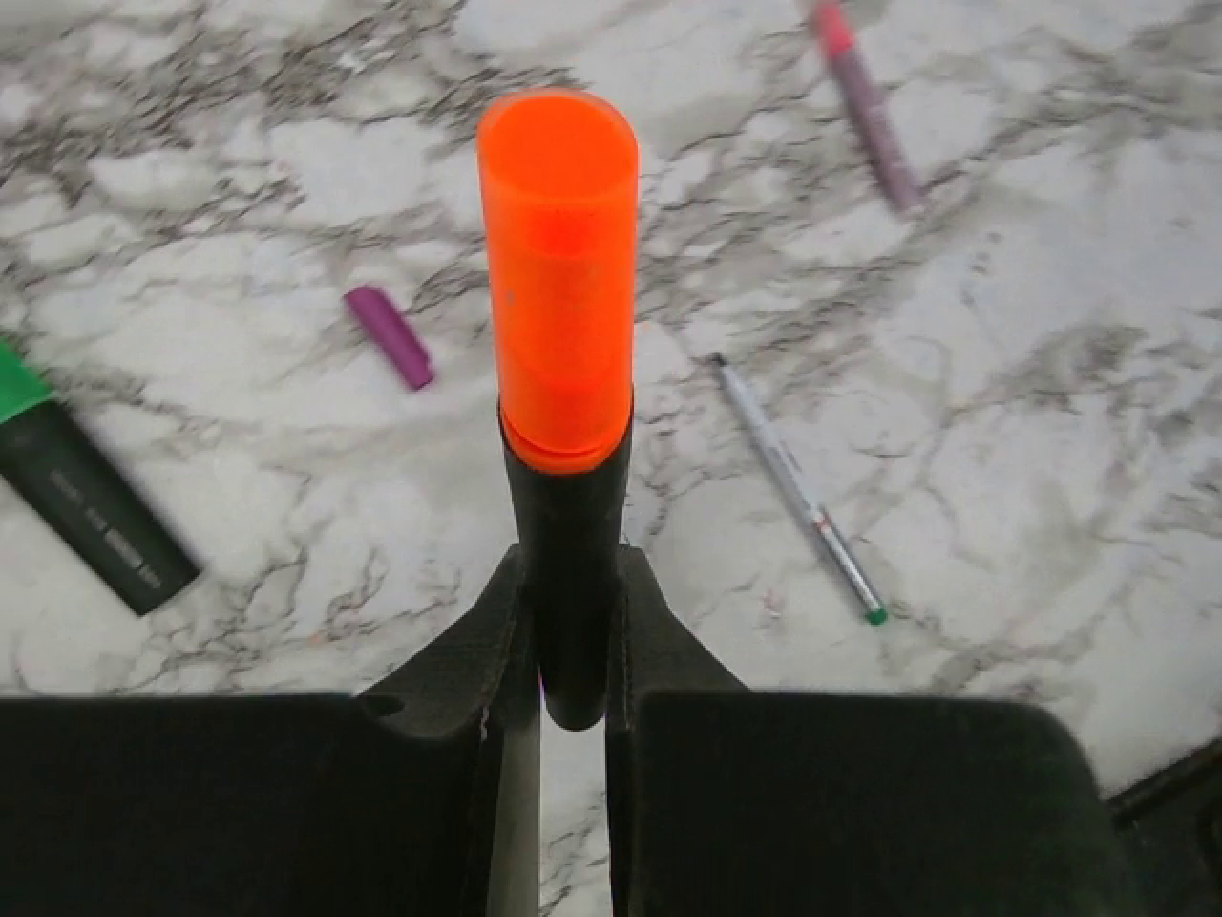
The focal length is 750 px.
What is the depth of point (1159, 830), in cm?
36.3
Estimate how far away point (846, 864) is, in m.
0.030
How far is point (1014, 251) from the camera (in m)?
0.363
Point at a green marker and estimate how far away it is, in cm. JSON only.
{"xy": [52, 463], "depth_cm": 23.6}
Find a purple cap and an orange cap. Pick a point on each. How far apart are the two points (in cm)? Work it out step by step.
Purple cap: at (371, 304), depth ≈ 27.1 cm
Orange cap: at (554, 148), depth ≈ 7.1 cm
Offset across the image ≈ 8.8 cm
Depth offset = 27.1 - 7.1 = 20.0 cm
Distance = sqrt(offset across the image^2 + depth offset^2) = sqrt(8.8^2 + 20.0^2) = 21.9 cm
